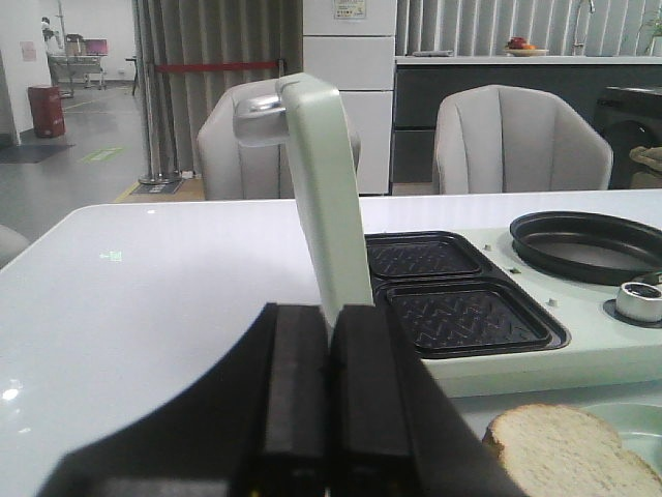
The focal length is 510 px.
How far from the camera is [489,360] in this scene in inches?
14.20

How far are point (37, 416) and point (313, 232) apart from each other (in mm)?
264

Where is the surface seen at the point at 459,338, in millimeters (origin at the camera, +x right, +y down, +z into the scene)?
(100, 88, 398)

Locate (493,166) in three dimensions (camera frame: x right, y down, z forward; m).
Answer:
(0.459, -0.168, 1.439)

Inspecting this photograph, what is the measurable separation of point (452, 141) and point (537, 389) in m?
1.047

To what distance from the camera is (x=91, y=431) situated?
37.6 cm

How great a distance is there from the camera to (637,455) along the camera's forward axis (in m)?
0.321

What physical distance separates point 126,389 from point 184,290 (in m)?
0.181

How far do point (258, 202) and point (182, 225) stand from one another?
159 mm

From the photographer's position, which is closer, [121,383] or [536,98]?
[121,383]

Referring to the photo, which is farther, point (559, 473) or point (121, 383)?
point (121, 383)

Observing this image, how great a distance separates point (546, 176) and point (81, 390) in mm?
1321

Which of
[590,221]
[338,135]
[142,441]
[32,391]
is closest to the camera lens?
[142,441]

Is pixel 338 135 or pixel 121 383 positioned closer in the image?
pixel 338 135

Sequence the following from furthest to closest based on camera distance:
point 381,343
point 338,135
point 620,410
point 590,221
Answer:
point 590,221 → point 620,410 → point 338,135 → point 381,343

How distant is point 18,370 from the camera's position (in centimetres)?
44.6

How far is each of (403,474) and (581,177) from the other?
147.8 cm

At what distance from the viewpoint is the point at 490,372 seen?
1.197 ft

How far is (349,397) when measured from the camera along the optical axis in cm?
8.1

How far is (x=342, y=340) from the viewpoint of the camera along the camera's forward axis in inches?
3.90

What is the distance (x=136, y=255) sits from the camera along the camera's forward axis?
2.270ft

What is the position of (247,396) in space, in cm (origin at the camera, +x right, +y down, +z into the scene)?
(-1.3, 2.6, 7.9)

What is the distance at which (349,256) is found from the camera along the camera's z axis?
1.043 feet
